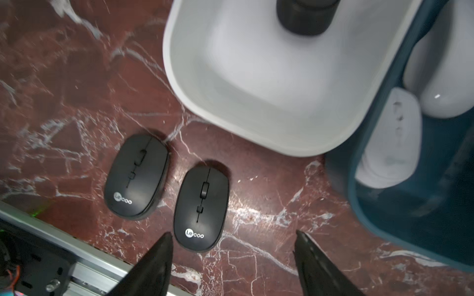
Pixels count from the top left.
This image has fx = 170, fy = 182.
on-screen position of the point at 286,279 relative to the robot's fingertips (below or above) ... below
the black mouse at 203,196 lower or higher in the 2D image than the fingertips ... higher
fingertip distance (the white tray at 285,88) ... 0.16m
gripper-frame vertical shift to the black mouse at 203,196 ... 0.04m down
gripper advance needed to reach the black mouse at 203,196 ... 0.08m
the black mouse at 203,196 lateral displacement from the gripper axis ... 0.03m to the left
